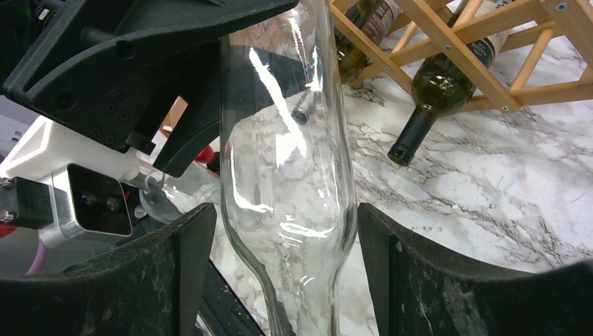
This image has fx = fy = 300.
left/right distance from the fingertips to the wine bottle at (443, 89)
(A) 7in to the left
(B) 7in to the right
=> B
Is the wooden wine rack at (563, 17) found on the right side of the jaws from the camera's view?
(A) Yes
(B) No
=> A
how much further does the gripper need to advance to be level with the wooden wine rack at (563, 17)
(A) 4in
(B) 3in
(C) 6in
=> C
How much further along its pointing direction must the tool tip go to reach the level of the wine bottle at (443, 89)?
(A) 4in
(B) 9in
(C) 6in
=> B
